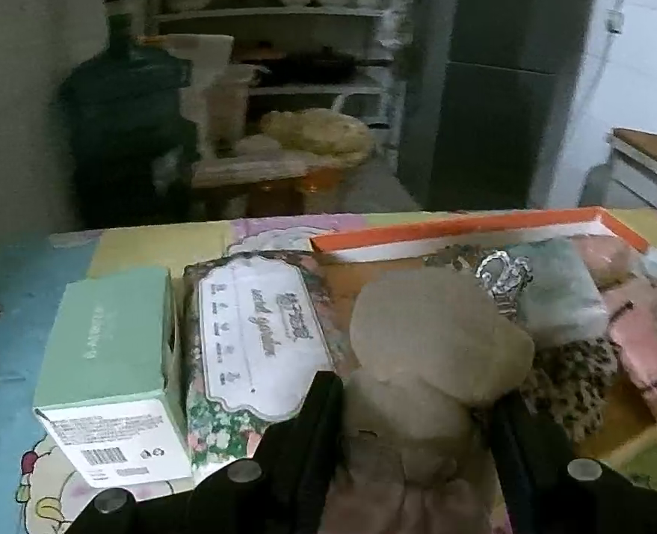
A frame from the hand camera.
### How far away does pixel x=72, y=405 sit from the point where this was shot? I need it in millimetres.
163

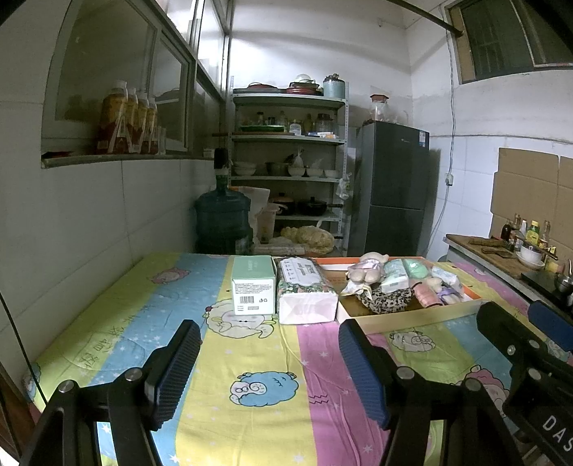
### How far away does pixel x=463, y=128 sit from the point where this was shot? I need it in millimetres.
1580

